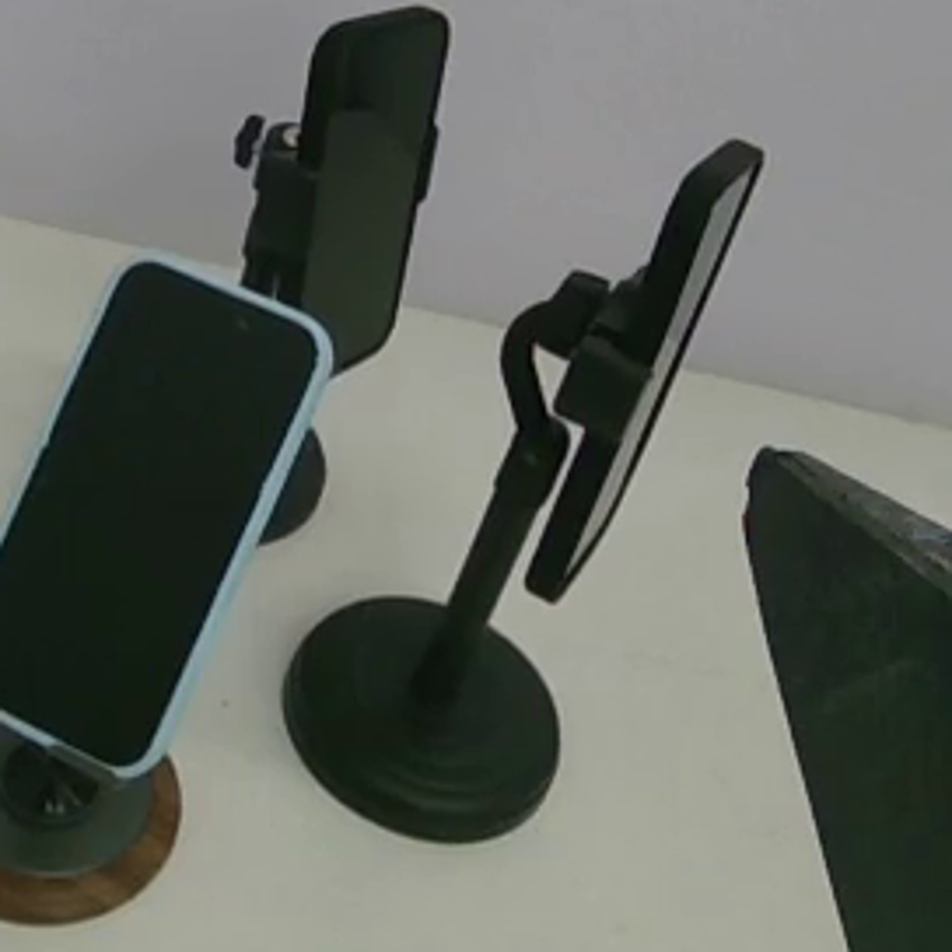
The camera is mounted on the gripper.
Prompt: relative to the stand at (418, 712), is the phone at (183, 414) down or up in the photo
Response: Up.

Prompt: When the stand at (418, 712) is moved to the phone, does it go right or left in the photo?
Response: Left.

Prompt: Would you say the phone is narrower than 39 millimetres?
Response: No.

